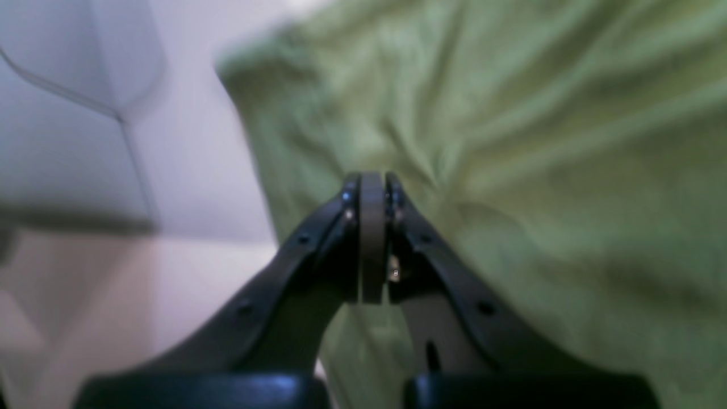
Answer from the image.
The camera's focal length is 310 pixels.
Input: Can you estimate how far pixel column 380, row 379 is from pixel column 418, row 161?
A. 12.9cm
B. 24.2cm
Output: A
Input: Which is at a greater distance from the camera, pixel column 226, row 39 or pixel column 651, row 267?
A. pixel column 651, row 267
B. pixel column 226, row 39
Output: B
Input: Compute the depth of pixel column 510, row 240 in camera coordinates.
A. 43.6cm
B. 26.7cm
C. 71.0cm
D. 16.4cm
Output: D
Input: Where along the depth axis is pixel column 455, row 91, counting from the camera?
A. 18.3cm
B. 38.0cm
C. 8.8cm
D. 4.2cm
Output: A
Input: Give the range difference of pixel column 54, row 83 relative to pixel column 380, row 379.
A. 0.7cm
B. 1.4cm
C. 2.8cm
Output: C
